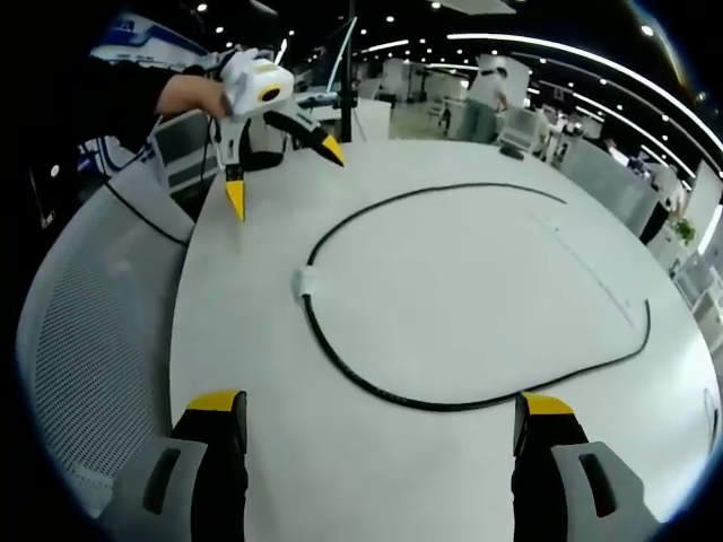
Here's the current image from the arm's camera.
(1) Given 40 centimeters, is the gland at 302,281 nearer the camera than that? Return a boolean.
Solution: True
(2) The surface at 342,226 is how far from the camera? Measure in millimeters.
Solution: 306 millimeters
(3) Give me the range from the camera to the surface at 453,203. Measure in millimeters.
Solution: 366 millimeters
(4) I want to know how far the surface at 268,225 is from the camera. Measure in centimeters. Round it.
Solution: 31 centimeters
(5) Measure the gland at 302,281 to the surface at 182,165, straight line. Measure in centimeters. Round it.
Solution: 178 centimeters
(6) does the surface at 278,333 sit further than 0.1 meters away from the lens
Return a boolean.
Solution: True
